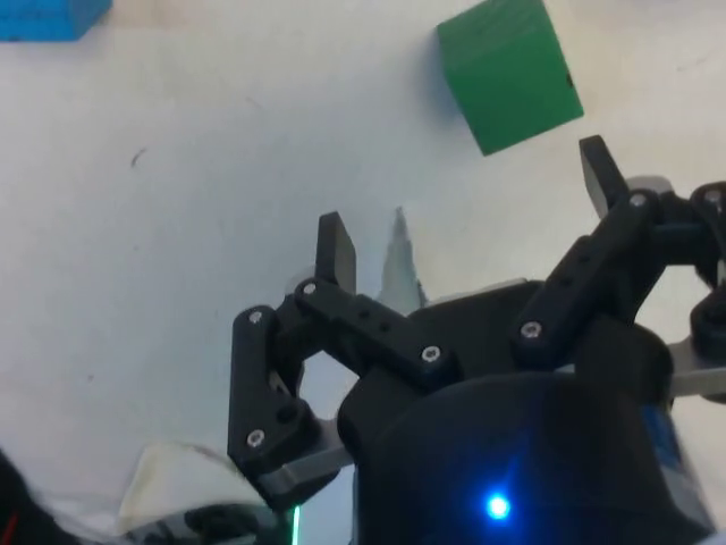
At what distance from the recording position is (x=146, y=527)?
0.672 metres

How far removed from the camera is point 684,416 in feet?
1.754

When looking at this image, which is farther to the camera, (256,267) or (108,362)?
(108,362)

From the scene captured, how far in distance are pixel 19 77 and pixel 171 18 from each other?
93 millimetres

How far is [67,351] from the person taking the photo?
1.694ft

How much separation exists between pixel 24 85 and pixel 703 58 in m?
0.350

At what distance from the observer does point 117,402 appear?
555 millimetres

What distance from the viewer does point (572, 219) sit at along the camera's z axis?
16.30 inches

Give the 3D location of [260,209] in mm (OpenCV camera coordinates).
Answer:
(-64, -46, 419)

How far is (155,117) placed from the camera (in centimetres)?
38.0

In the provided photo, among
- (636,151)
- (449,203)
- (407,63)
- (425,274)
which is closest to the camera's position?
(407,63)

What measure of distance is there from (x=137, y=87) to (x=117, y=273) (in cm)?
13.9

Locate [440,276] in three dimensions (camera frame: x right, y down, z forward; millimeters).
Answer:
(49, -5, 445)

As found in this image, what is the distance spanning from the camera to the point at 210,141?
38.9cm

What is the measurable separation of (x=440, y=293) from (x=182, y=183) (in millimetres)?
177

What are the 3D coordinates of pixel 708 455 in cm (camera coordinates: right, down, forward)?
(28.0, 13.9, 56.8)

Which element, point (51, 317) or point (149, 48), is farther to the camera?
point (51, 317)

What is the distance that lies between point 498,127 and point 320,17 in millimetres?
104

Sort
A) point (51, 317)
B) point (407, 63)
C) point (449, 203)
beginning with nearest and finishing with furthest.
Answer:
point (407, 63), point (449, 203), point (51, 317)

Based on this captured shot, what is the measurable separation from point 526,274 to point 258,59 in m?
0.212

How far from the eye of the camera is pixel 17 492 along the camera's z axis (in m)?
0.658

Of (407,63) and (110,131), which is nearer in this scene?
(407,63)

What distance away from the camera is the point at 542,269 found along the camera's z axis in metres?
0.441
